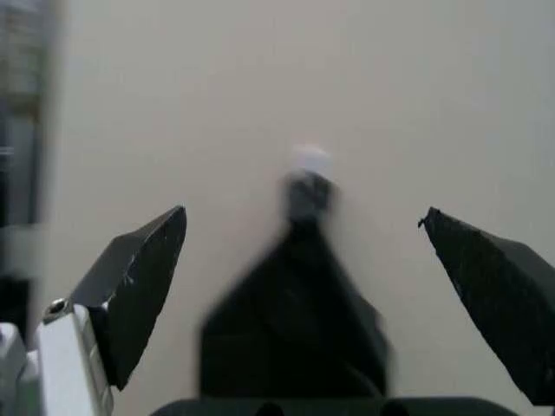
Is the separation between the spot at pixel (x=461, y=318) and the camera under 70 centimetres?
yes

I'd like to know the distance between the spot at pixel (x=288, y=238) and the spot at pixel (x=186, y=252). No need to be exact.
approximately 20 centimetres

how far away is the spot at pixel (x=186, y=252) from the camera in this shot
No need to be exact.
approximately 49 centimetres

